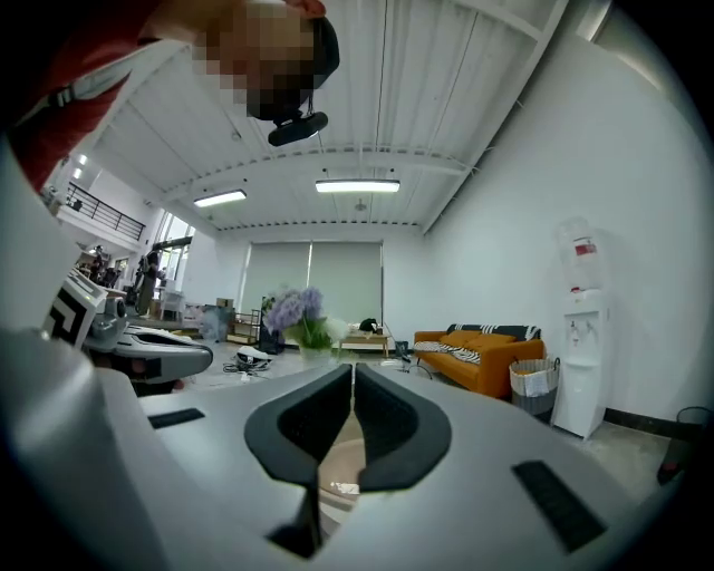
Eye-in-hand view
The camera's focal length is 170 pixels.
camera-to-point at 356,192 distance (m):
2.68
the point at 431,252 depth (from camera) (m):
3.42
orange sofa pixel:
483,349
